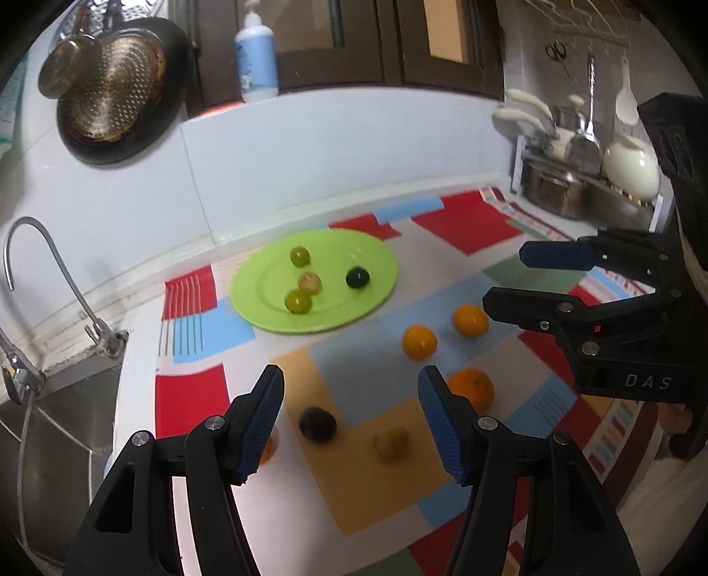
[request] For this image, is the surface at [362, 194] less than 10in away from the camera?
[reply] no
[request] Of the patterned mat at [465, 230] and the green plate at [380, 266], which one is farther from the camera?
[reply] patterned mat
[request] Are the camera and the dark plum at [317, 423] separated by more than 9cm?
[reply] yes
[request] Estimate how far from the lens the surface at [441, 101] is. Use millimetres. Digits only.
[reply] 400
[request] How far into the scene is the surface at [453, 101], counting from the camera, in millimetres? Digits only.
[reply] 409
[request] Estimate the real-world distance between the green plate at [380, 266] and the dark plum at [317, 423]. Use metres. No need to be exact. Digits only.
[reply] 0.22
